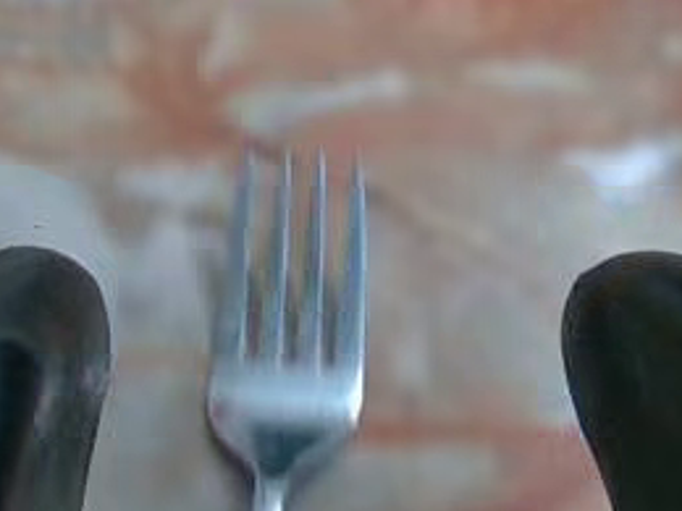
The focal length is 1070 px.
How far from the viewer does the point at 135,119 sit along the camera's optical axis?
0.680 ft

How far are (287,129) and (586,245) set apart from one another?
0.06m

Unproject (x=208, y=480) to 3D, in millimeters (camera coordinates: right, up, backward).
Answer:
(-20, -33, -153)

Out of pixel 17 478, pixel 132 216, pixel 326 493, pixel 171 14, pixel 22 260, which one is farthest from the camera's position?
pixel 171 14

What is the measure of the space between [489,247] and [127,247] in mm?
63

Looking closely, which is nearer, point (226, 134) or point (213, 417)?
point (213, 417)

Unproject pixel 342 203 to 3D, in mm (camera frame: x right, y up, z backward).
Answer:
(0, 9, -192)

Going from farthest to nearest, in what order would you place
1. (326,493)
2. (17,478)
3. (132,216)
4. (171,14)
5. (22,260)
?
(171,14) > (132,216) > (326,493) > (22,260) > (17,478)

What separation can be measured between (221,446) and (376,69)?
3.66 inches

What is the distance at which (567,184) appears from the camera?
0.645 feet

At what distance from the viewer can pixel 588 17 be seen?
22.9 cm

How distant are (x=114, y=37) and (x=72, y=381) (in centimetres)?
15.9

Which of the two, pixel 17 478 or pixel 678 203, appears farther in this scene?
pixel 678 203

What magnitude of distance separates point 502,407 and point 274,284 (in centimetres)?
4.3

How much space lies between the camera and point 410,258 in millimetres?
184

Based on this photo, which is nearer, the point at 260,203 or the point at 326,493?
the point at 326,493

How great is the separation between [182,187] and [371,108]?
42mm

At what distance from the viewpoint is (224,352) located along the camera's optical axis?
16.8cm

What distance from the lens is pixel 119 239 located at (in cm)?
18.5

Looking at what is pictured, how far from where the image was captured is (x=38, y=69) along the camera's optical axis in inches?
8.57

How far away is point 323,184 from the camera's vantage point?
0.640 feet

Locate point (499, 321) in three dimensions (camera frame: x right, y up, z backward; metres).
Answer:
(0.025, -0.011, -0.175)

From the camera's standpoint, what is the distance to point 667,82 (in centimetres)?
21.5
